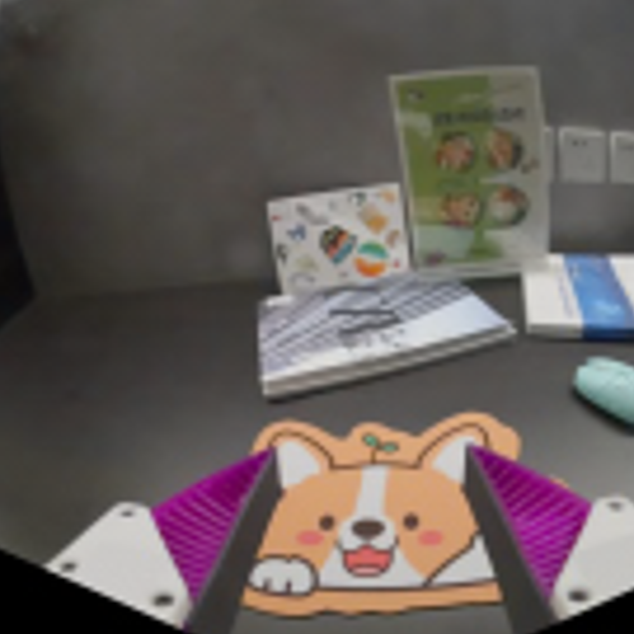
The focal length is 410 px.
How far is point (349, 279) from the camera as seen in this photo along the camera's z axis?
0.65 metres

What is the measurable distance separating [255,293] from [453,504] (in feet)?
1.62

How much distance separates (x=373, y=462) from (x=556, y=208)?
53.1cm

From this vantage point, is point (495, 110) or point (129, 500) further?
point (495, 110)

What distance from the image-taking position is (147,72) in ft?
1.93

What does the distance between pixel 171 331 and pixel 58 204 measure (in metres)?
0.45

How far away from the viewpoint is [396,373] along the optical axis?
44.5cm

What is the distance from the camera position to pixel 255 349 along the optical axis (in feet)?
1.75

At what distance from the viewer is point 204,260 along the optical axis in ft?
2.44

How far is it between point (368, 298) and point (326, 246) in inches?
4.52

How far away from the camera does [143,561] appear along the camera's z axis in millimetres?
79

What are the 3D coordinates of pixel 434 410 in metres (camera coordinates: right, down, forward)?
(0.112, 0.093, 0.382)

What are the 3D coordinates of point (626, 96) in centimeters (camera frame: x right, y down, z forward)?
(51.2, -37.0, 46.3)

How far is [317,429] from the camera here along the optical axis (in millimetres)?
380

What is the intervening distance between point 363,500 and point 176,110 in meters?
0.65

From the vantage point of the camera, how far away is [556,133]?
0.53 m

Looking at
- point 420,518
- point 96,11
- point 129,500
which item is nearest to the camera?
point 420,518

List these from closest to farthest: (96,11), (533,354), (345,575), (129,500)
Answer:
1. (345,575)
2. (129,500)
3. (533,354)
4. (96,11)

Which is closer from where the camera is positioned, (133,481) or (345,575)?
(345,575)

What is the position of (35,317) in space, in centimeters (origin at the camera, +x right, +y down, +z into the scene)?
(-66.0, 1.0, 78.3)

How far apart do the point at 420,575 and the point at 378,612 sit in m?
0.04

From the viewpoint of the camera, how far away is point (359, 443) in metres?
0.35

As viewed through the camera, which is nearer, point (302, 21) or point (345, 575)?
point (345, 575)
